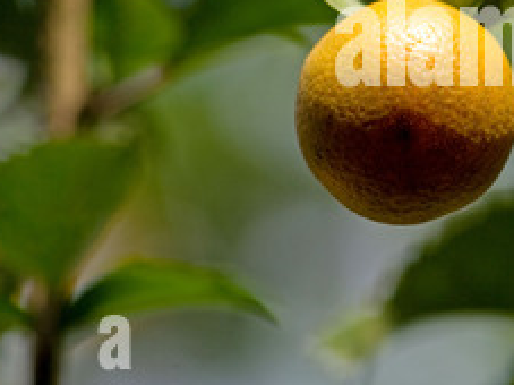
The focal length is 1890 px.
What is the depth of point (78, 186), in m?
0.48
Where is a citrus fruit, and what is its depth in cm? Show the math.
Location: (406, 109)
Edge pixels: (340, 202), (472, 19)
Size in pixels = √((472 − 340)² + (202 − 19)²) = 226 px
Physical size ≈ 4.0 cm
Depth = focal length × physical size ÷ size in pixels = 1890 × 4.0 ÷ 226 = 33.5 cm
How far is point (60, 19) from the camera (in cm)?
53.2
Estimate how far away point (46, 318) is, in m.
0.48
